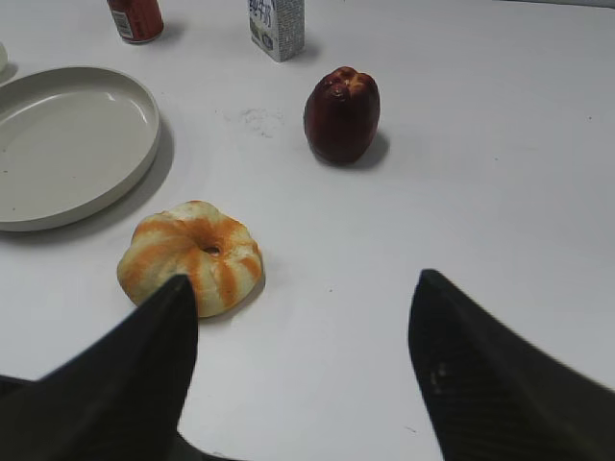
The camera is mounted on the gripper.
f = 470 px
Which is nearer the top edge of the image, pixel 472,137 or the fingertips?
pixel 472,137
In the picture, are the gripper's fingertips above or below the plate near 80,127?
below
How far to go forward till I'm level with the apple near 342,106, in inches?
12.0
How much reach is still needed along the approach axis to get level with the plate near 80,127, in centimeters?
38.6
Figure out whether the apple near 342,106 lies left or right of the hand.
right
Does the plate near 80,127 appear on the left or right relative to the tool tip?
left
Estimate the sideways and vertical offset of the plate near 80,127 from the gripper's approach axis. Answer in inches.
8.8 to the left, 1.9 down
